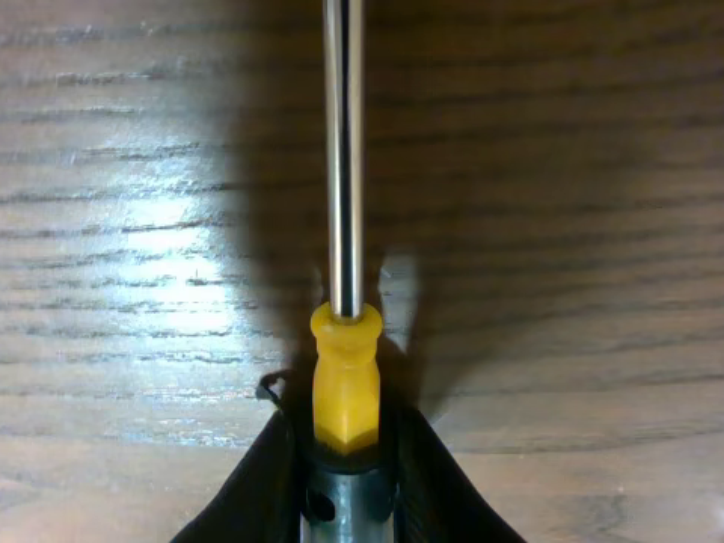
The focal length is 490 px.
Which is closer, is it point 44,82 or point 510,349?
point 44,82

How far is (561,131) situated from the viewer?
0.220ft

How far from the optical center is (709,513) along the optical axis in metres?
0.115

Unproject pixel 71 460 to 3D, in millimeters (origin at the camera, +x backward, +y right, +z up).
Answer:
(-103, -63, -41)

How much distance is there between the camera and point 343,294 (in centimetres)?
7.4

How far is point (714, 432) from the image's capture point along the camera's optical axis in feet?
0.328

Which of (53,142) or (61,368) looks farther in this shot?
(61,368)

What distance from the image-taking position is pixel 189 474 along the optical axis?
0.345 ft

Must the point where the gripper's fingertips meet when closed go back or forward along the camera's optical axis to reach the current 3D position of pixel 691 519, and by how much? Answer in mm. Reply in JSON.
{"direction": "forward", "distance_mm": 21}

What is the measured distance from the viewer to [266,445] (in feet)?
0.248

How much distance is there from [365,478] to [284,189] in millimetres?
48

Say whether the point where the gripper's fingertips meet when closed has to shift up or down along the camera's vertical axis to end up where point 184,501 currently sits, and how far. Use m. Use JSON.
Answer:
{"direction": "down", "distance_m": 0.019}

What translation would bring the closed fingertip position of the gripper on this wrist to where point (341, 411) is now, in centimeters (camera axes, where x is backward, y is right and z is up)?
(1.8, 0.1, 1.2)

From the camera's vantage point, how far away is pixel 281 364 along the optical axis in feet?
0.290

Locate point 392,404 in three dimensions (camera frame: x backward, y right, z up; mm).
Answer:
(-93, 6, -25)

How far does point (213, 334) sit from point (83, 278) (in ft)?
0.075

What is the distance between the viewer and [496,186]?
7.1cm

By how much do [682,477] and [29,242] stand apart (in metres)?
0.135

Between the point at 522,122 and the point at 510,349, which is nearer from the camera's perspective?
the point at 522,122

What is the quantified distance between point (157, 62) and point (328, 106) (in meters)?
0.022

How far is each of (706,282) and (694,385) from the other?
0.078 feet

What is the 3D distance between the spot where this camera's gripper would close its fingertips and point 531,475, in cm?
4.4

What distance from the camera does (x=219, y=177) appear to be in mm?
69

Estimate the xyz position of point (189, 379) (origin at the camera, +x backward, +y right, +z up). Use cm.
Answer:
(-9.0, -3.2, -2.0)

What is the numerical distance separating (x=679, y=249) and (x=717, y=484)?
0.216 feet
